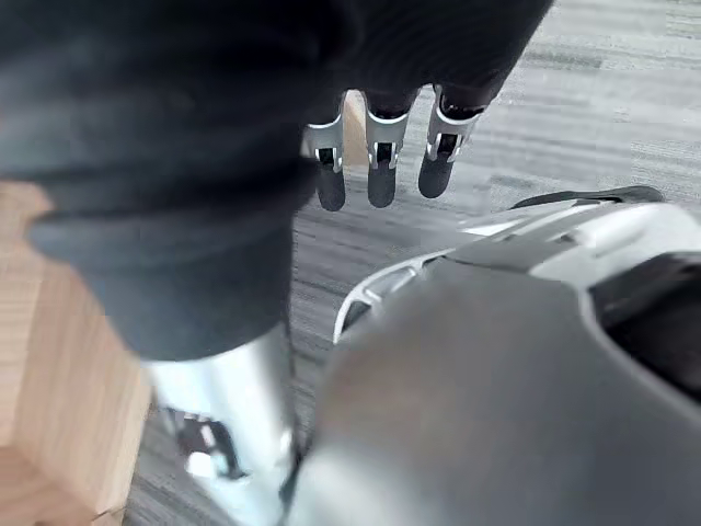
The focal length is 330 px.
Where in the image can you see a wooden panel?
(55, 363)

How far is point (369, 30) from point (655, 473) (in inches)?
5.35

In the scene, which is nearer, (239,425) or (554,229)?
(239,425)

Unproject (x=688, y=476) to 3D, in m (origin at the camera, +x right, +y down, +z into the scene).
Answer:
(0.096, 0.056, 0.089)

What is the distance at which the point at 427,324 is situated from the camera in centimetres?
11.0

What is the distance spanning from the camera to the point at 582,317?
0.318 feet

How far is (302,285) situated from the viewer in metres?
0.668

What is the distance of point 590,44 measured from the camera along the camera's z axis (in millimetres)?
518

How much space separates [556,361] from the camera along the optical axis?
0.090m

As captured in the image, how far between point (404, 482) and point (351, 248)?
56.8 centimetres

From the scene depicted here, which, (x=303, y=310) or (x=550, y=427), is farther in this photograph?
(x=303, y=310)

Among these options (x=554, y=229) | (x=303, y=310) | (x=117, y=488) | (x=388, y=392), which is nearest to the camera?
(x=388, y=392)

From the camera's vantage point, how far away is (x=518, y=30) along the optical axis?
6.9 cm

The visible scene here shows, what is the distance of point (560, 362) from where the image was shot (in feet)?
0.294

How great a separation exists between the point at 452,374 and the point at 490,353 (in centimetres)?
1.3

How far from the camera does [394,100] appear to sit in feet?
0.354

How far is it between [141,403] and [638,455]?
916 millimetres

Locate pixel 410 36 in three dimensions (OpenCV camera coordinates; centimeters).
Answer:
(1.3, -4.6, 6.4)
